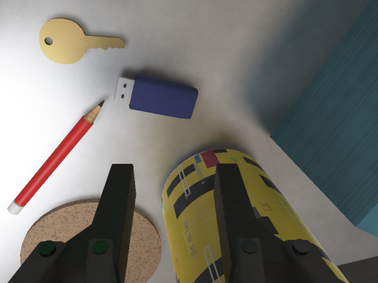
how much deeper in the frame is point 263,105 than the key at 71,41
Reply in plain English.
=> Close to 4.2 centimeters.
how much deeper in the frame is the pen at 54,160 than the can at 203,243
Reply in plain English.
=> Close to 3.7 centimeters.
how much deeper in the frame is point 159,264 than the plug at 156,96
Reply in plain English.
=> Close to 7.2 centimeters.
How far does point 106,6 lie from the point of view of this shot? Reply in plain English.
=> It's 16.1 centimeters away.
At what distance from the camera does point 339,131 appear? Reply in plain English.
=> Its depth is about 16.8 centimeters.
